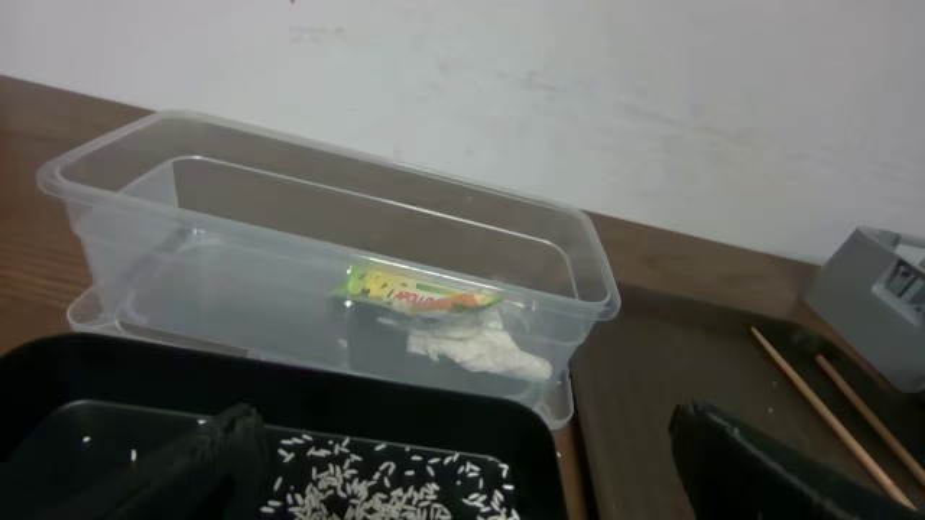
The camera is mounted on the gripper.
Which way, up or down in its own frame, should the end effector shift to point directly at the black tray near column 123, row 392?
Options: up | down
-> down
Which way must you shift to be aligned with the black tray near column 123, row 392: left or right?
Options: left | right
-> left
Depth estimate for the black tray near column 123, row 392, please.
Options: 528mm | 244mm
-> 244mm
